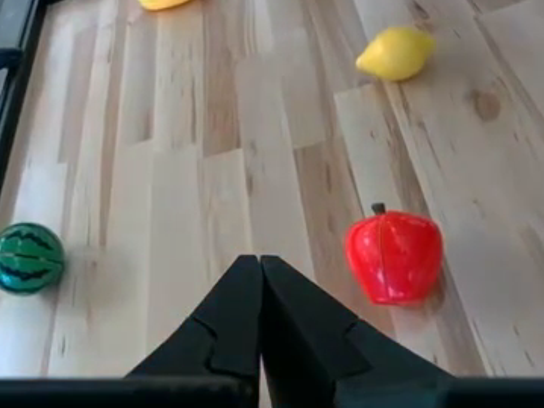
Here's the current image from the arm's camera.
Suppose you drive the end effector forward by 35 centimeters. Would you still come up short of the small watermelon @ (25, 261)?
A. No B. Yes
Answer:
A. No
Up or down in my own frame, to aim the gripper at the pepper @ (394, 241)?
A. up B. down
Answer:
B. down
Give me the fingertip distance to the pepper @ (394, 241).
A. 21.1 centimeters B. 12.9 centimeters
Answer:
A. 21.1 centimeters
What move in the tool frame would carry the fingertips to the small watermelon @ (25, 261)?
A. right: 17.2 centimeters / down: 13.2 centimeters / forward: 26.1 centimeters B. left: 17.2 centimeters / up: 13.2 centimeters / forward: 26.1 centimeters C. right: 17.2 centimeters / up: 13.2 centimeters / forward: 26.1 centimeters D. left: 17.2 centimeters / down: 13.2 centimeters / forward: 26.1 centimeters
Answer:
D. left: 17.2 centimeters / down: 13.2 centimeters / forward: 26.1 centimeters
